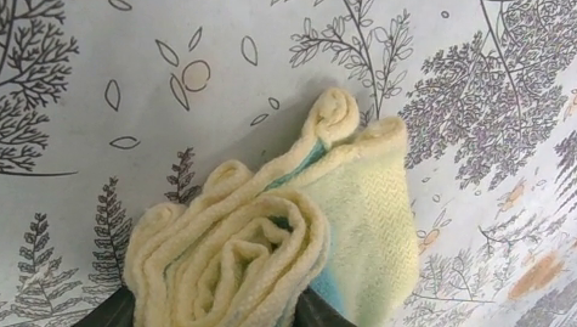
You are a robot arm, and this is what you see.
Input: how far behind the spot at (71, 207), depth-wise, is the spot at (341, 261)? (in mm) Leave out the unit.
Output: 66
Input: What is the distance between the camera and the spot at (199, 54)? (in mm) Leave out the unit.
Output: 114
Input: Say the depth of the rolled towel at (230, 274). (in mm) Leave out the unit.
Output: 123
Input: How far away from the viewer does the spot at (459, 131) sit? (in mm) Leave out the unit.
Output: 204
